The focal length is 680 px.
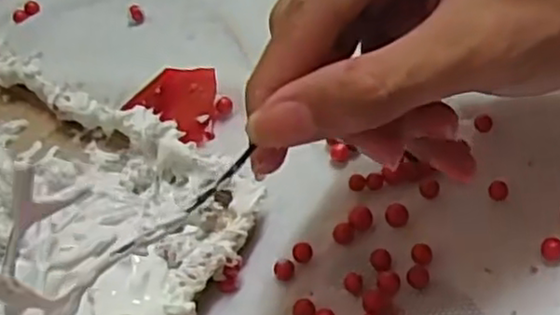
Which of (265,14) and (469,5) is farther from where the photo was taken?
(265,14)

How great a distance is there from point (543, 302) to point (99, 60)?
8.66 inches

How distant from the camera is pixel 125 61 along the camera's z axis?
32.0cm

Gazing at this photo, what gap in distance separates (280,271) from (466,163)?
0.252 ft

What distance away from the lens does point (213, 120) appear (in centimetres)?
28.9

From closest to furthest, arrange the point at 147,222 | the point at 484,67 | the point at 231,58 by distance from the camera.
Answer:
the point at 484,67 < the point at 147,222 < the point at 231,58

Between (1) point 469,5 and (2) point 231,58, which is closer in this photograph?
(1) point 469,5

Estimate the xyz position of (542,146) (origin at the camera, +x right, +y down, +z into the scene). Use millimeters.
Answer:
(101, -4, 254)

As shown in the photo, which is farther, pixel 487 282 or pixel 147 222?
pixel 147 222

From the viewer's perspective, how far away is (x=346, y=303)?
23.2 centimetres

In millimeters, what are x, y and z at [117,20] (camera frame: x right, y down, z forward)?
(-79, -68, 340)

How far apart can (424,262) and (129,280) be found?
99 mm

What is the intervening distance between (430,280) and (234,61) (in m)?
0.137

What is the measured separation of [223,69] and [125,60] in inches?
2.00

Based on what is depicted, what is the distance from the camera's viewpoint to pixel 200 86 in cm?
29.7

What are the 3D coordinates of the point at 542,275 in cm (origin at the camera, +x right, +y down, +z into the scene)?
(8.9, 4.0, 22.7)

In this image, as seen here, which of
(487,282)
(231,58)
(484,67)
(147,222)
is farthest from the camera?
(231,58)

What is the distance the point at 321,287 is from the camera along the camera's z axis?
236 mm

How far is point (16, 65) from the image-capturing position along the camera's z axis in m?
0.306

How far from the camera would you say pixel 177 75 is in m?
0.300

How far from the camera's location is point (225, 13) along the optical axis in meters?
0.332

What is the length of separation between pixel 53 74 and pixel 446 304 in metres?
0.191

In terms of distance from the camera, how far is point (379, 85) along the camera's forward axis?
16.6cm
